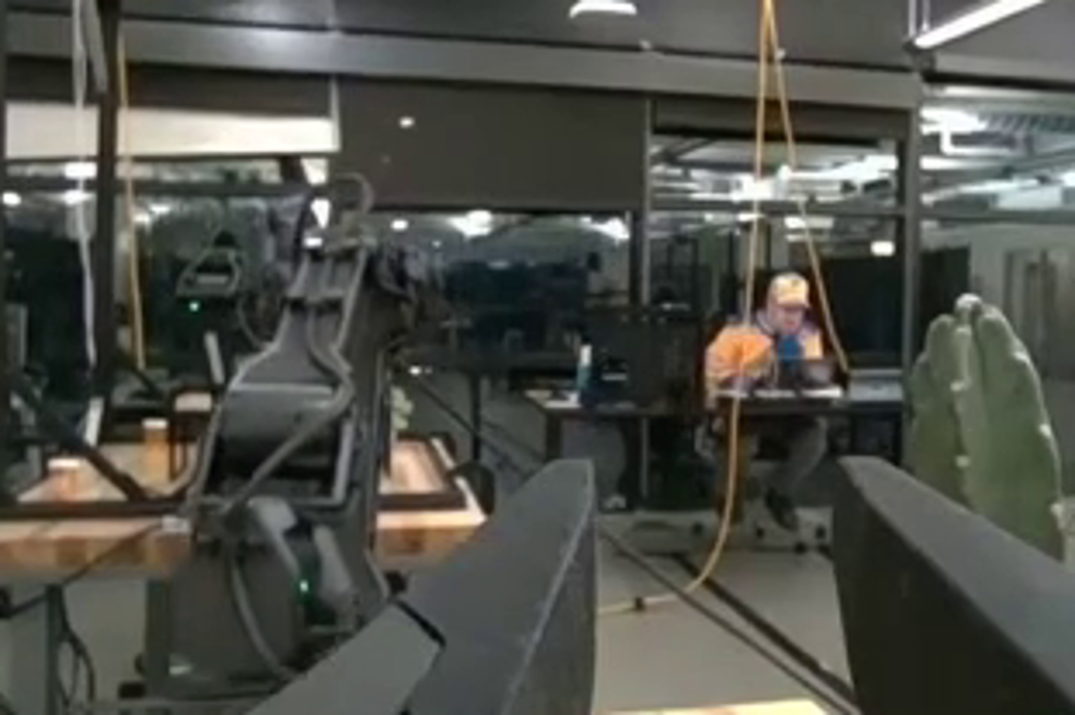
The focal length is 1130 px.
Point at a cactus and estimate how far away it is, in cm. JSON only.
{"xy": [979, 433], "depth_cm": 47.8}
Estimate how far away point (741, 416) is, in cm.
453.3
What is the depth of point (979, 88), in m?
5.525
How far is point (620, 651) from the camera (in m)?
3.621
